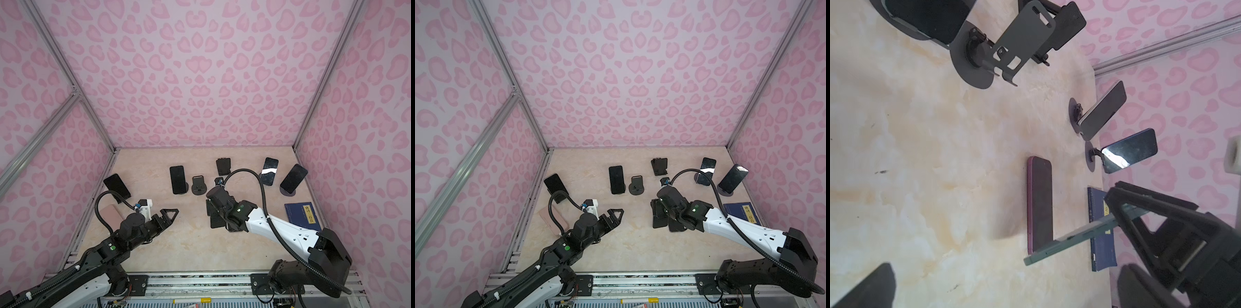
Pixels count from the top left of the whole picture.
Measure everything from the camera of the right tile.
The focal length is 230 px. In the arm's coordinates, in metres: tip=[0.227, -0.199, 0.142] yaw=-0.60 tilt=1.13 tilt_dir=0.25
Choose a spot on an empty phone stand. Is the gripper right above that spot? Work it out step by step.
Empty phone stand: at (1001, 52)
Where the gripper would land: (850, 252)
Offset right in the image ≈ 0.089 m
Offset up in the image ≈ 0.181 m
Image right, in the arm's axes = (cos(yaw), sin(yaw)) = (cos(-0.60), sin(-0.60)) = (0.825, -0.565)
Image up, in the arm's axes = (-sin(yaw), cos(yaw)) = (0.565, 0.825)
Move = offset right × image right + offset up × image up = 0.089 × (0.825, -0.565) + 0.181 × (0.565, 0.825) = (0.176, 0.099) m
Goal = tip + move = (0.227, -0.199) + (0.176, 0.099) = (0.403, -0.100) m
Length of the move = √(0.176² + 0.099²) = 0.202 m
Lined up (within 0.02 m)? 0.202 ≥ 0.02, so no
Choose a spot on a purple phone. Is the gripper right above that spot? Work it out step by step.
Purple phone: at (1040, 202)
Where the gripper would land: (850, 252)
Offset right in the image ≈ 0.266 m
Offset up in the image ≈ 0.043 m
Image right, in the arm's axes = (cos(yaw), sin(yaw)) = (cos(-0.60), sin(-0.60)) = (0.825, -0.565)
Image up, in the arm's axes = (-sin(yaw), cos(yaw)) = (0.565, 0.825)
Move = offset right × image right + offset up × image up = 0.266 × (0.825, -0.565) + 0.043 × (0.565, 0.825) = (0.244, -0.115) m
Goal = tip + move = (0.227, -0.199) + (0.244, -0.115) = (0.471, -0.314) m
Length of the move = √(0.244² + (-0.115)²) = 0.270 m
Lined up (within 0.02 m)? 0.270 ≥ 0.02, so no
